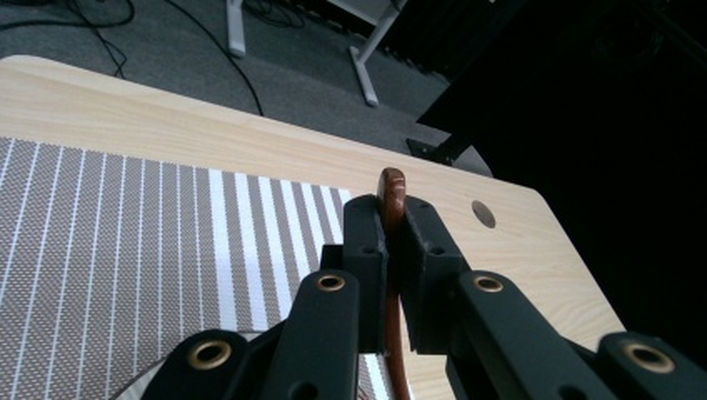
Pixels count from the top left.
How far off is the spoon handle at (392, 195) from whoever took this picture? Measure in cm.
9.6
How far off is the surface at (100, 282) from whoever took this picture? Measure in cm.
22.5
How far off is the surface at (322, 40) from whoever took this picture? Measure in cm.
212.1
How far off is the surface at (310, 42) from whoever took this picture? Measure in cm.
202.7
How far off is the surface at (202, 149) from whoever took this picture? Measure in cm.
32.8
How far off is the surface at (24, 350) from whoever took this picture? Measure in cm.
18.9
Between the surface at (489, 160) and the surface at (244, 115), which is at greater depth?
surface at (489, 160)
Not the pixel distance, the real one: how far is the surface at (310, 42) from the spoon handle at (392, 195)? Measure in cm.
214.0
